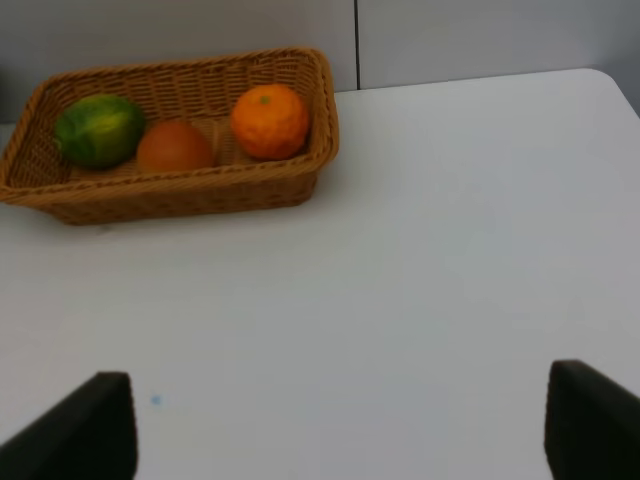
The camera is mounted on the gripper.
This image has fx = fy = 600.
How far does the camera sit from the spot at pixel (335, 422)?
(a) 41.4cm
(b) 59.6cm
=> a
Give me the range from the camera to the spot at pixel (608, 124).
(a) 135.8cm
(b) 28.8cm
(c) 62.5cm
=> c
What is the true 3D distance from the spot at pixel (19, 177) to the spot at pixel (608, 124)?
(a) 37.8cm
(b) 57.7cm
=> b
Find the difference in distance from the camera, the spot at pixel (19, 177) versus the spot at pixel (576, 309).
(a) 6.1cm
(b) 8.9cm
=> b
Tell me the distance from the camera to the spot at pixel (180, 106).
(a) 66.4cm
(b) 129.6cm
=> a
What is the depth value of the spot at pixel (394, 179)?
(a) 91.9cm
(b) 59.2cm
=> b
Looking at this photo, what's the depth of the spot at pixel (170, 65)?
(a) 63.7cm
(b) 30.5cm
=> a
